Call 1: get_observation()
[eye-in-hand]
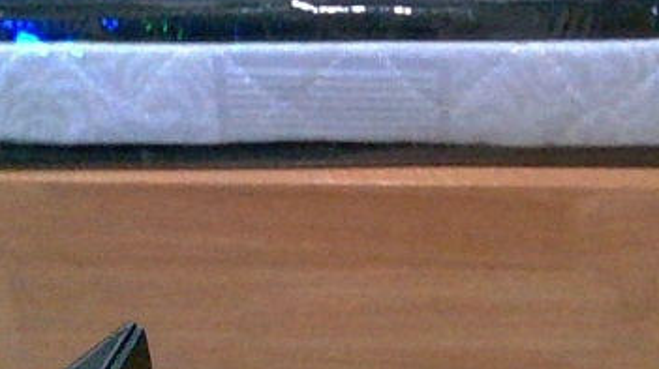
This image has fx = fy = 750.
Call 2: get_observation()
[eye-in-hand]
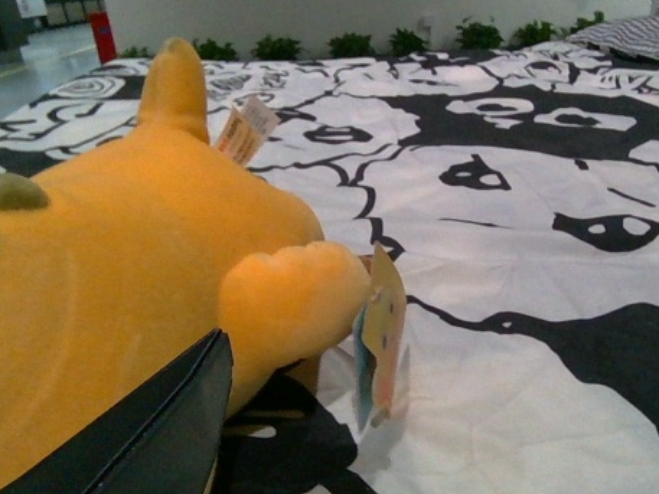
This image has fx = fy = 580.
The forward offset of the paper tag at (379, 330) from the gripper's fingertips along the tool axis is 114 mm.
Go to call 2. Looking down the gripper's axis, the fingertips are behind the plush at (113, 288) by 51 mm.
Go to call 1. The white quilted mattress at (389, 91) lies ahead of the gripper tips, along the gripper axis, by 253 mm.
